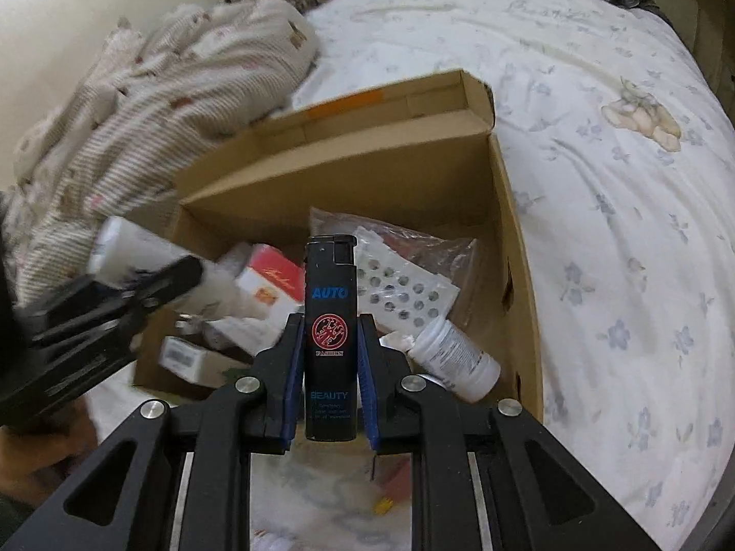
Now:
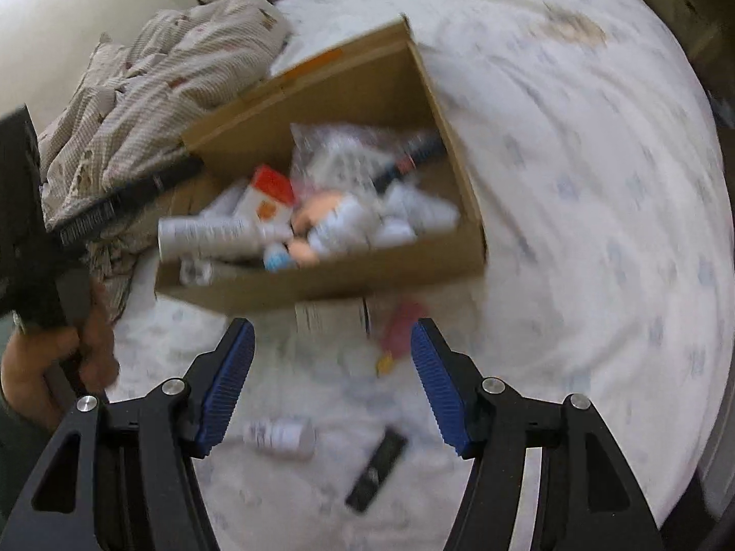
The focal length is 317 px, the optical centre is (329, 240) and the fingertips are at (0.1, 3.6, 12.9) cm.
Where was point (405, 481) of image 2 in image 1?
out of view
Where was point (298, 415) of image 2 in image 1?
[286, 530]
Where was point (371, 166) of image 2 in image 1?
[401, 284]
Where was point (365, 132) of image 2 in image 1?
[402, 235]
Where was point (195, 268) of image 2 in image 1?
[181, 354]
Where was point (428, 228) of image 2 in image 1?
[460, 383]
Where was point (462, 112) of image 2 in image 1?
[524, 217]
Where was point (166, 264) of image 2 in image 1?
[148, 346]
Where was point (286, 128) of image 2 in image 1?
[303, 207]
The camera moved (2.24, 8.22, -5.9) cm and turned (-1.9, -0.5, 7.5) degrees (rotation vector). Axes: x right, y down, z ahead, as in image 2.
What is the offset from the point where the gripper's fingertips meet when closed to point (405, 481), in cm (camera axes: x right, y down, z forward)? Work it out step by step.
Same point in image 1: out of view, so can't triangulate
Depth by eye: about 18.0 cm
Right of the camera: about 5.6 cm
Down from the camera: about 17.9 cm
Offset = (right, down, depth) - fingertips = (5.6, 17.9, 18.0) - (0.1, 3.6, 12.9) = (5.5, 14.3, 5.1) cm
Between the fingers? no
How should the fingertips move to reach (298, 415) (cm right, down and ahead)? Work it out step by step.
Same point in image 1: (286, 530)
Lens distortion: too large to triangulate
Depth by eye: about 24.5 cm
Right of the camera: about -2.7 cm
Down from the camera: about 15.2 cm
Offset = (right, down, depth) - fingertips = (-2.7, 15.2, 24.5) - (0.1, 3.6, 12.9) = (-2.8, 11.6, 11.6) cm
Between the fingers? no
